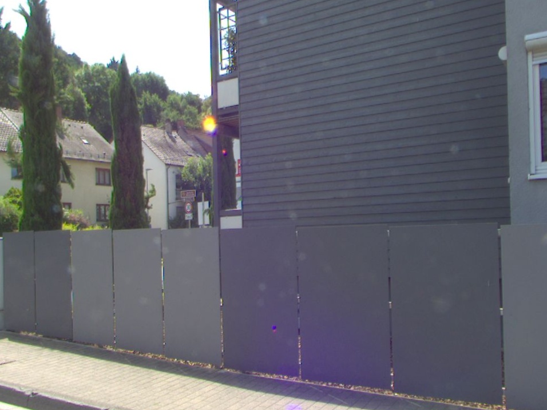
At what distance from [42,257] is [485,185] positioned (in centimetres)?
613

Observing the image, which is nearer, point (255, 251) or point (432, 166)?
point (255, 251)

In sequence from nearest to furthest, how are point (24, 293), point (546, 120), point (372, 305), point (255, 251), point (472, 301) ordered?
point (472, 301) → point (372, 305) → point (255, 251) → point (546, 120) → point (24, 293)

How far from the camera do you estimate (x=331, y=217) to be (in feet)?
28.7

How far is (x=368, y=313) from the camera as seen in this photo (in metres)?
5.02

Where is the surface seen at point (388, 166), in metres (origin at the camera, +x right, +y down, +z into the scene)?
(1.67, -0.53, 8.33)

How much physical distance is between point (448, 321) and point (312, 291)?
1.24 metres

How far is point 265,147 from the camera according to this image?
938 cm

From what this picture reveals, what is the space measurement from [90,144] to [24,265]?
131 ft

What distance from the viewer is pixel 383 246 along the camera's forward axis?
197 inches

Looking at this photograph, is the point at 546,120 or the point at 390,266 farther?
the point at 546,120

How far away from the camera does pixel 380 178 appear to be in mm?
8384

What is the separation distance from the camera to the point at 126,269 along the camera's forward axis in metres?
6.67

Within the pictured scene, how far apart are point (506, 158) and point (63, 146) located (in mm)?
7290

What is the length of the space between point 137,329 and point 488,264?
13.1 ft

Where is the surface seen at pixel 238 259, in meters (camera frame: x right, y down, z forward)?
(-0.36, 0.54, 5.73)

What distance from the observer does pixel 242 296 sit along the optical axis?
5.69m

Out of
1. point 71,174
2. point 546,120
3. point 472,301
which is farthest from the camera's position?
point 71,174

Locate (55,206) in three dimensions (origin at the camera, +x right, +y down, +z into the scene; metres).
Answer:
(-3.86, 0.03, 9.78)

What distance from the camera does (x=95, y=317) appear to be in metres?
6.98

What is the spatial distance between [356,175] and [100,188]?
128ft

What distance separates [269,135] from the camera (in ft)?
30.8

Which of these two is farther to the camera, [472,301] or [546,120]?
[546,120]
